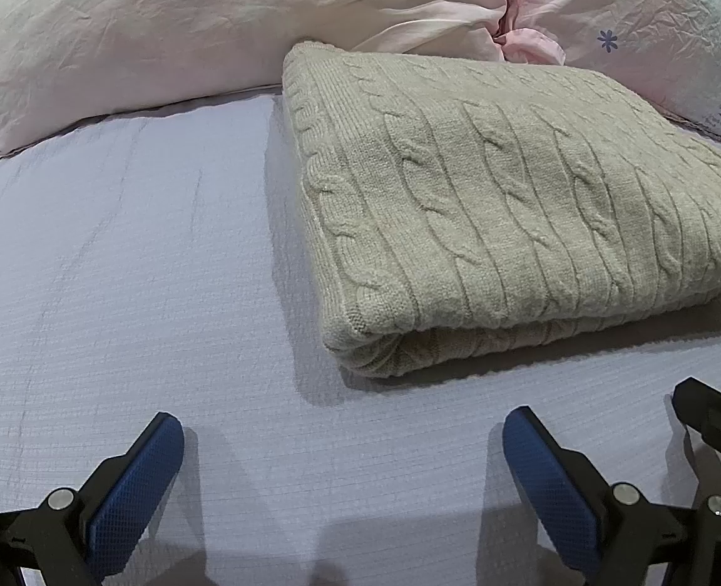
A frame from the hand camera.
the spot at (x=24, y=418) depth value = 11 centimeters
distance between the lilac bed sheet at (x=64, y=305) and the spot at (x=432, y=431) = 17 centimeters
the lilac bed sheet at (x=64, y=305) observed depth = 14 centimeters
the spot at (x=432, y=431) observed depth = 12 centimeters
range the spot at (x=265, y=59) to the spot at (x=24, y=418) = 29 centimeters
